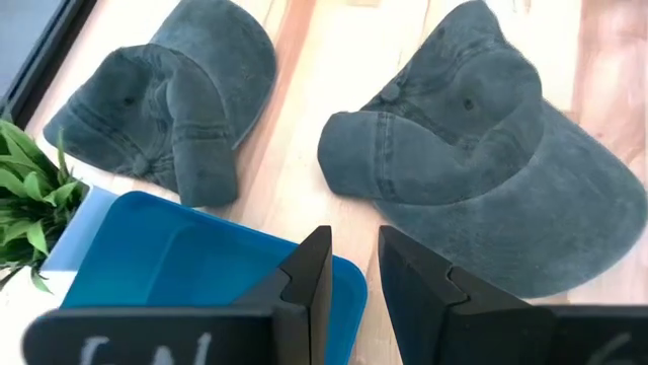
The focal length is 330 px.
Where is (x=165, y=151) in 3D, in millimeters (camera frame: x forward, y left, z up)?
(319, 157, 33)

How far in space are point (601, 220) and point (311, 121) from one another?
239mm

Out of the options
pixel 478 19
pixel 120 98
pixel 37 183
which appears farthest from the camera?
pixel 120 98

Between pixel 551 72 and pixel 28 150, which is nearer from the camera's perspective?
pixel 28 150

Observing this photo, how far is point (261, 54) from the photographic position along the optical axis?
332mm

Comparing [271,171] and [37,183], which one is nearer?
[37,183]

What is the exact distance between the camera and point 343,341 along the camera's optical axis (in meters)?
0.244

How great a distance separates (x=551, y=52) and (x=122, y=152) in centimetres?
42.2

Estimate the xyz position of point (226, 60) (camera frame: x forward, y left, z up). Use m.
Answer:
(0.313, 0.096, 0.120)

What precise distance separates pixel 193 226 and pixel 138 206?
5.3 cm

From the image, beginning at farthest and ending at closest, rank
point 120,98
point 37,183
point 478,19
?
1. point 120,98
2. point 478,19
3. point 37,183

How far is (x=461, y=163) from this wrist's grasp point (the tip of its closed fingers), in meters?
0.141

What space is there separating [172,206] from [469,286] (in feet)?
0.726

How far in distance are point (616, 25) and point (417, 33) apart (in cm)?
18.4

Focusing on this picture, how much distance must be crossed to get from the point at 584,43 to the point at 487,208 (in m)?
0.220

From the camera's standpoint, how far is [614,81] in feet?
0.960

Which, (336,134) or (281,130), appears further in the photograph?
(281,130)

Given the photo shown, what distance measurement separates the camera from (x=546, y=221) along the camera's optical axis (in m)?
0.219

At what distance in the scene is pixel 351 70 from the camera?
332 mm

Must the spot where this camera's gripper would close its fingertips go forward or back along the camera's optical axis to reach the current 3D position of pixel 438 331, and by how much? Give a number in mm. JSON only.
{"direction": "back", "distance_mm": 49}

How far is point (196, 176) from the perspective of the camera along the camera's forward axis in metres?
0.261

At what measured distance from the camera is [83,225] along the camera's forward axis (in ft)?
0.755

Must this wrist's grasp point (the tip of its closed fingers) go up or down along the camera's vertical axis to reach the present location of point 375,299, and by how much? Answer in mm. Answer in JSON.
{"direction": "down", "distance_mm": 71}

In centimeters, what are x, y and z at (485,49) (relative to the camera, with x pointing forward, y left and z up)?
(24.7, -12.1, 10.4)

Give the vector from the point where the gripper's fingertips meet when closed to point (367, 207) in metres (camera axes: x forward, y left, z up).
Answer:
(0.175, -0.025, 0.000)

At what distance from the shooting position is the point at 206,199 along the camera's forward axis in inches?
10.30

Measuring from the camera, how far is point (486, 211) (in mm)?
225
